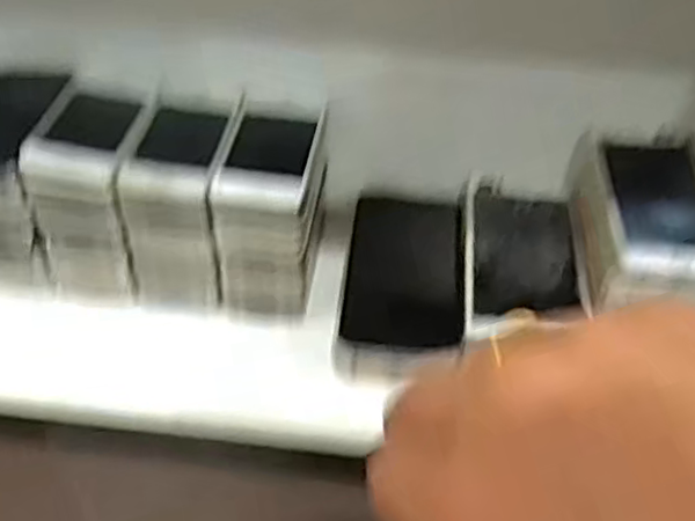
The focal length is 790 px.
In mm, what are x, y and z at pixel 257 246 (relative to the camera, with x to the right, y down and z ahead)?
(-56, -9, 492)

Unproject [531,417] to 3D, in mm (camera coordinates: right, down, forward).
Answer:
(34, 29, 145)

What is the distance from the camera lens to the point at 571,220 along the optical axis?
0.55 m

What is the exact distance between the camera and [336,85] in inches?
22.63

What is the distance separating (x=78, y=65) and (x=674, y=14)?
39.3cm

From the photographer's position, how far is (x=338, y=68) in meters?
0.57

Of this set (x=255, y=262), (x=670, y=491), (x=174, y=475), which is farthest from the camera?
(x=174, y=475)

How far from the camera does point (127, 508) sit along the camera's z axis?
590 mm

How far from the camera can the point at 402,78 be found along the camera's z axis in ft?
1.88

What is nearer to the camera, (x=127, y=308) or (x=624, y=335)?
(x=624, y=335)

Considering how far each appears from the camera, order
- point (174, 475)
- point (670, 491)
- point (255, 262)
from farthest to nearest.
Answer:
point (174, 475) → point (255, 262) → point (670, 491)

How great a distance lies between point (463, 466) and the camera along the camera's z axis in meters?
0.15

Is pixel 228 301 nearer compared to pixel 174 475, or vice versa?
pixel 228 301

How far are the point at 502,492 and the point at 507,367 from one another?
23 millimetres

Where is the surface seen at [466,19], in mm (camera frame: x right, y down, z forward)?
(83, -170, 555)

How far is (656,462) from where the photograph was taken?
136 millimetres

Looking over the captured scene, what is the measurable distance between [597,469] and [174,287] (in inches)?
16.65

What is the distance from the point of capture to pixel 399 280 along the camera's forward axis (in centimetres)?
87.4

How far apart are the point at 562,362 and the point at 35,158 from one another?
0.41 meters

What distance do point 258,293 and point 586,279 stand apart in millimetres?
212

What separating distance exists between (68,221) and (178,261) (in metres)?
0.07

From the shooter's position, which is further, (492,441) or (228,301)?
(228,301)

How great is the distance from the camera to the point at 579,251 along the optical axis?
1.722ft
